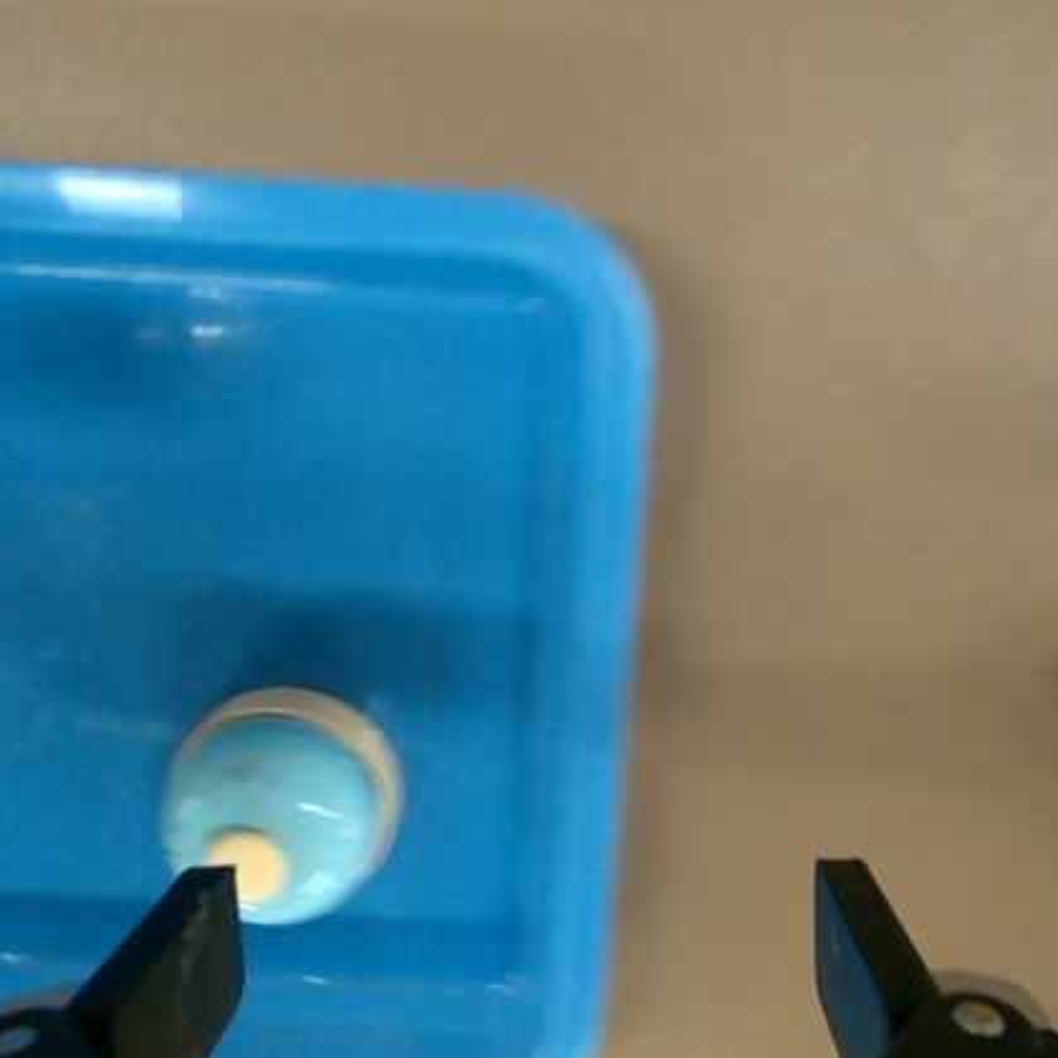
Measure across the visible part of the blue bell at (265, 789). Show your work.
True span ≈ 6.4 cm
Edges: (190, 735), (376, 870)
Span in the image = sqrt((376 - 190)^2 + (870 - 735)^2) = 230 px
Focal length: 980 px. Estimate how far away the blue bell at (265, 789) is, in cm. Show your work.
Depth = focal length * true span / span in the image = 980 * 6.4 / 230 = 27.3 cm
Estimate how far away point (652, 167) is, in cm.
24.7
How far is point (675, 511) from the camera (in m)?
0.270
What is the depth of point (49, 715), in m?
0.287
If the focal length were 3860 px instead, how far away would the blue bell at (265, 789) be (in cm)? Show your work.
Depth = focal length * true span / span in the image = 3860 * 6.4 / 230 = 107.4 cm
